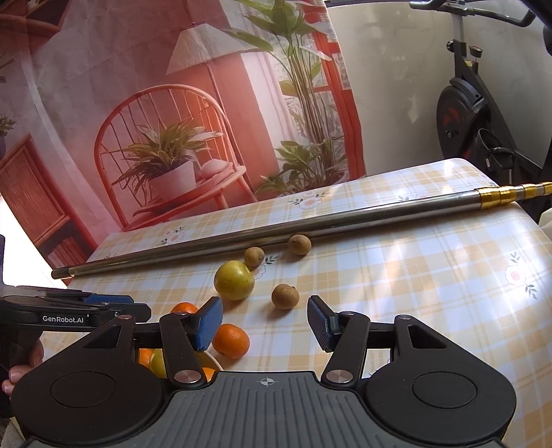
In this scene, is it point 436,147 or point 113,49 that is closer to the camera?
point 113,49

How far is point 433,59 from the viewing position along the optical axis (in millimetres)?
838

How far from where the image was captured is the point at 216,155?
729mm

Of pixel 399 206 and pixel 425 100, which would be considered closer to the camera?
pixel 399 206

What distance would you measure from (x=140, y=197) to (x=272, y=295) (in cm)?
59.1

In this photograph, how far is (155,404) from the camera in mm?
46

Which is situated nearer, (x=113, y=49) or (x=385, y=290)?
(x=385, y=290)

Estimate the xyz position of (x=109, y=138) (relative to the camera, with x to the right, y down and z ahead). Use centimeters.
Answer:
(-42.2, -28.1, 56.4)

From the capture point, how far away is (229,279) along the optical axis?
11.11 inches

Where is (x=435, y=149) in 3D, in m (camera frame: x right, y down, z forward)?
(0.952, -0.518, 1.140)

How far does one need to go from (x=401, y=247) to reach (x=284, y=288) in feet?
0.487

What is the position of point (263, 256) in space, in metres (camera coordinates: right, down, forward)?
(-0.002, 0.019, 0.337)

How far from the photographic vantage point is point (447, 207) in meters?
0.272

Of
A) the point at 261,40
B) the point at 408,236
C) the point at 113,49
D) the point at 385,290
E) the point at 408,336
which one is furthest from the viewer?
the point at 261,40

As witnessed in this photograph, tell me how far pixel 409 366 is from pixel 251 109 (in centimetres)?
78.7

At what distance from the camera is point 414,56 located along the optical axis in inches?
34.07

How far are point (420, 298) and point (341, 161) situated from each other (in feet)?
2.600

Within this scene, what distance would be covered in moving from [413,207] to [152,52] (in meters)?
0.705

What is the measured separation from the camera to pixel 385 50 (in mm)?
890

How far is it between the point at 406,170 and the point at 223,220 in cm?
35.9

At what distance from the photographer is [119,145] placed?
587mm

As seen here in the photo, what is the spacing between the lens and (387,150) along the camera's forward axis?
121.4 cm

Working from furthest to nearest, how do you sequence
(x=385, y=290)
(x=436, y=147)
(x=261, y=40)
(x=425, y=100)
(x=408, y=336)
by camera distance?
(x=436, y=147), (x=425, y=100), (x=261, y=40), (x=385, y=290), (x=408, y=336)
